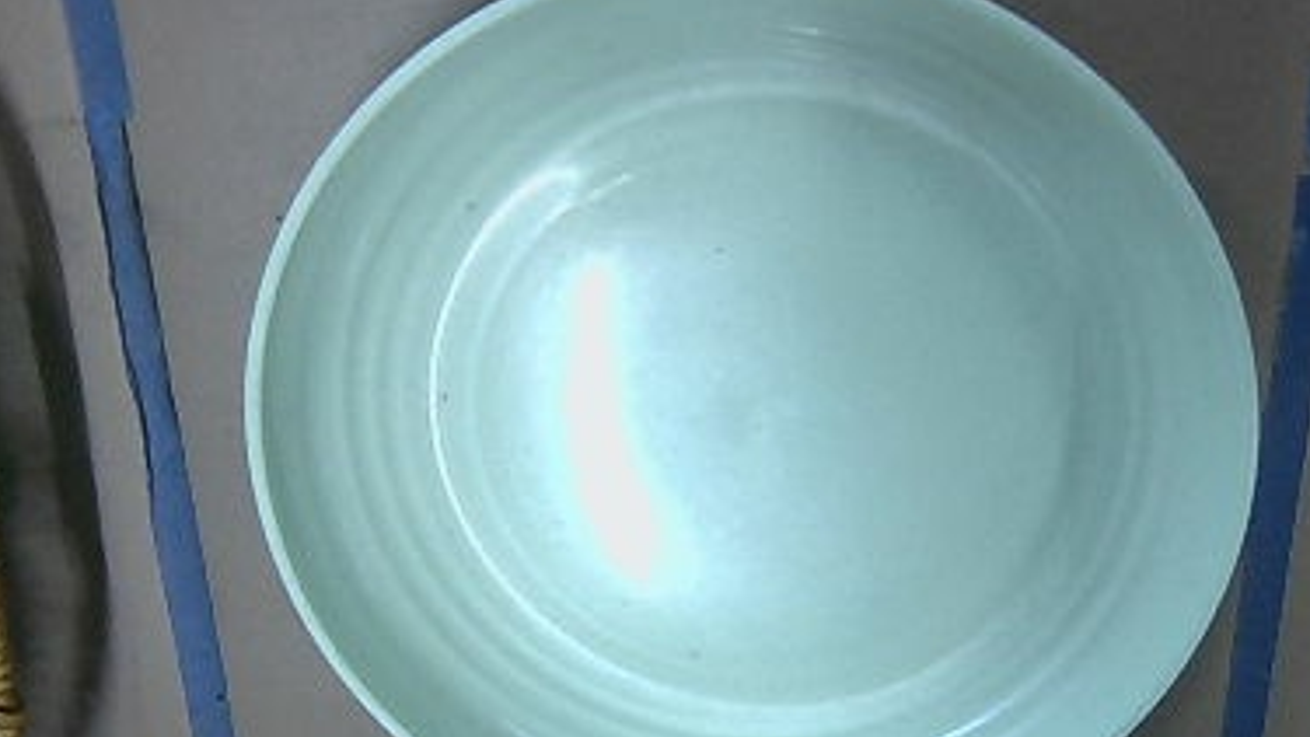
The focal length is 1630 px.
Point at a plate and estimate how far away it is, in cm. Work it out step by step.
Pixel: (752, 403)
Edges: (249, 412), (1255, 412)
Size in pixels = 1255 - 249 = 1006 px
Actual size: about 19.3 cm
Depth = focal length * actual size / size in pixels = 1630 * 19.3 / 1006 = 31.3 cm
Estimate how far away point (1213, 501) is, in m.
0.33
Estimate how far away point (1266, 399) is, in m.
0.34
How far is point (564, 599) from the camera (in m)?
0.35
